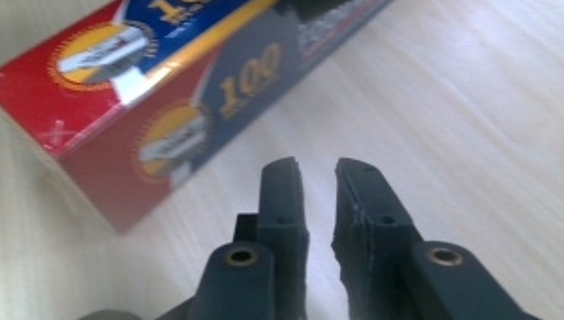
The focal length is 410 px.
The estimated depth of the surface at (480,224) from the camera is 0.16 m.
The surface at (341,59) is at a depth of 0.21 m.
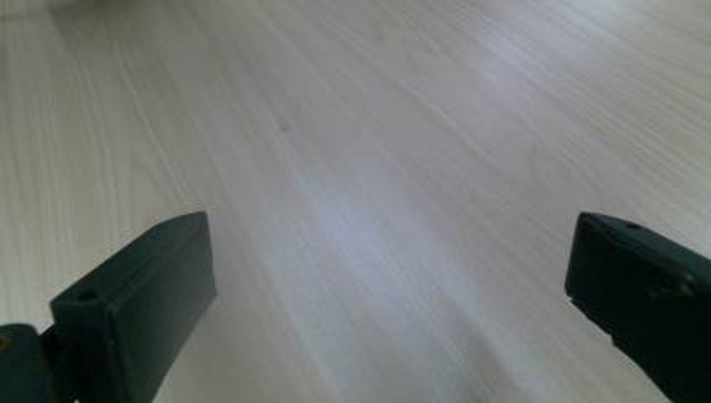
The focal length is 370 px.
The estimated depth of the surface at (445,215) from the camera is 0.17 m.
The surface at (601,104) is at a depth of 0.20 m.
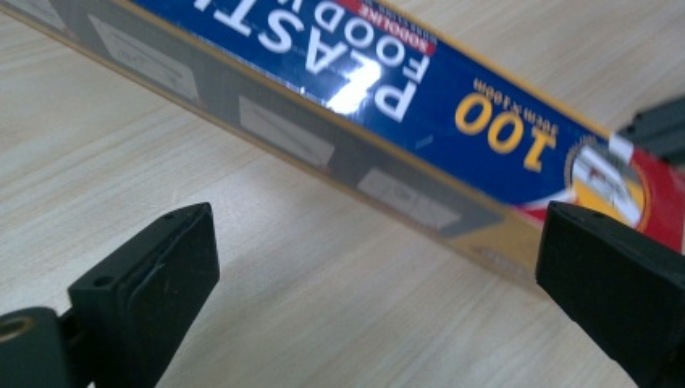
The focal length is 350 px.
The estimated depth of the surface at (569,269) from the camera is 0.08 m.
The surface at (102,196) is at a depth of 0.13 m.
